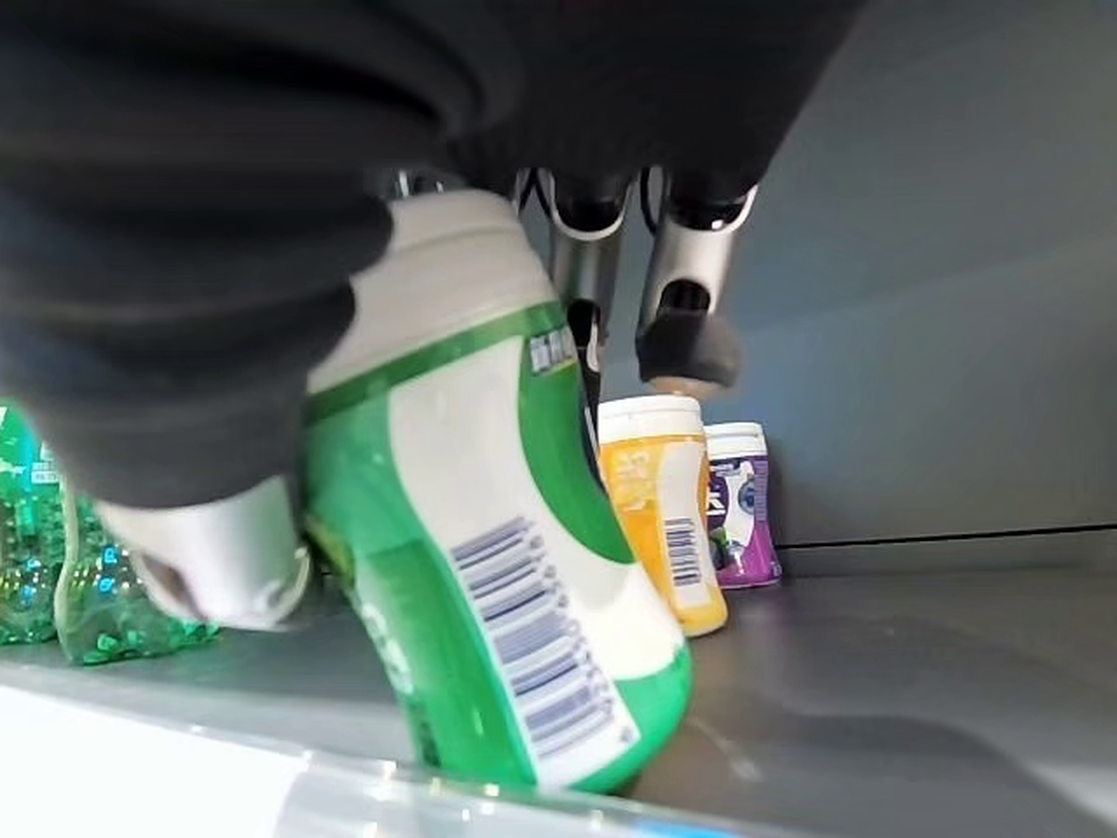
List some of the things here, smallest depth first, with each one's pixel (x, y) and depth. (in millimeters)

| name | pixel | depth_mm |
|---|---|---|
| yellow bottle | [653, 449] | 203 |
| clear green plastic bottle | [105, 613] | 265 |
| purple bottle | [737, 505] | 297 |

